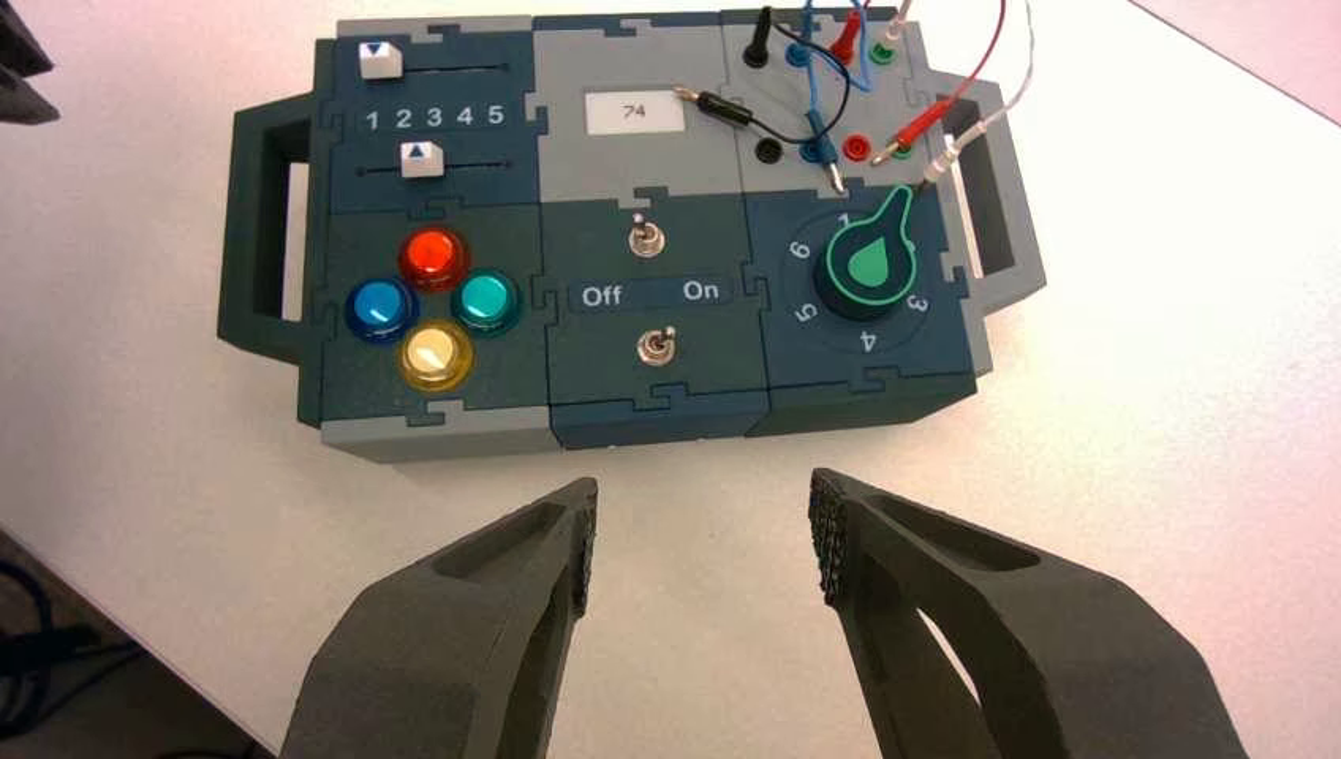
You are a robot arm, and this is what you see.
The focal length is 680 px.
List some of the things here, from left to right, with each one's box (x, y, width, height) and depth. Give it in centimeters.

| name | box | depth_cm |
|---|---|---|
| blue test lead | [805, 109, 43, 85] | 33.1 |
| red test lead | [870, 0, 136, 166] | 32.9 |

